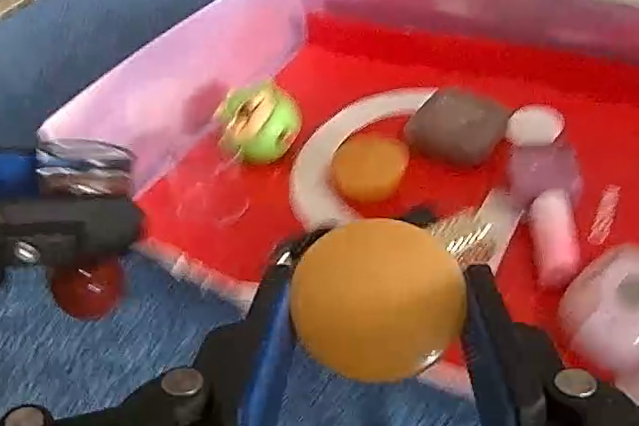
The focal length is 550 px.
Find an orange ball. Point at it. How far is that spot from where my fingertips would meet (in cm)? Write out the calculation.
Where the fingertips would meet: at (380, 292), depth ≈ 12.9 cm
Orange ball: at (376, 293), depth ≈ 10.8 cm
Ahead = object depth - fingertip depth = 10.8 - 12.9 = -2.1 cm
Right of the fingertips ≈ -0.1 cm
Down from the fingertips ≈ -0.6 cm
Straight-line distance = √(ahead² + right² + down²) = √((-2.1)² + (-0.1)² + (-0.6)²) = 2.2 cm
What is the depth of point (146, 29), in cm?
46.0
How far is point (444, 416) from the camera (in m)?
0.180
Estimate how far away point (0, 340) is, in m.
0.212
